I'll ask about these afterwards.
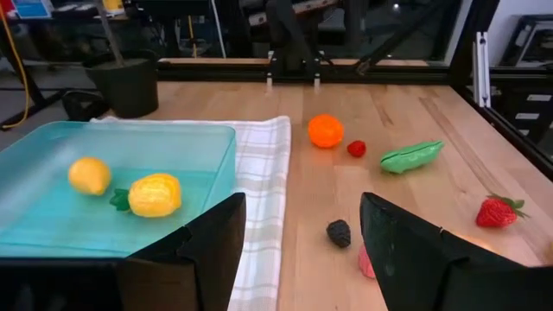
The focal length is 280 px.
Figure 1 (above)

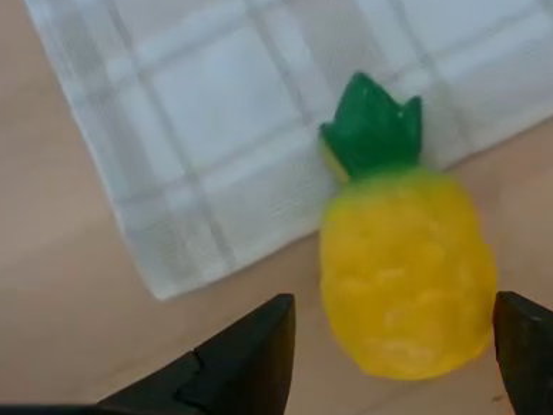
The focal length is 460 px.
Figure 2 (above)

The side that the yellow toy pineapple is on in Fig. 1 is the left.
